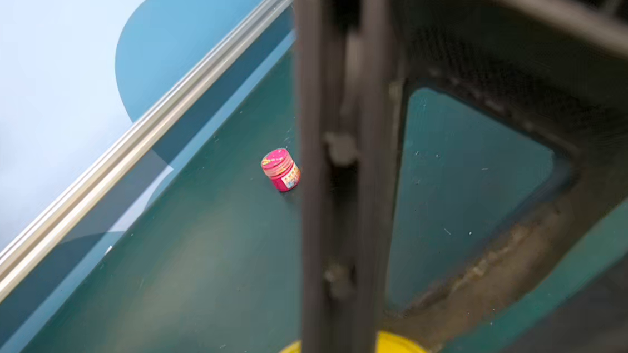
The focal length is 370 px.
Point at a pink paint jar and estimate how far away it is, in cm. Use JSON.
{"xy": [280, 169], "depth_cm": 39.8}
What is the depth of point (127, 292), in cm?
40.7
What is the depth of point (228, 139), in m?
0.551
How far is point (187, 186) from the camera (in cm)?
51.0
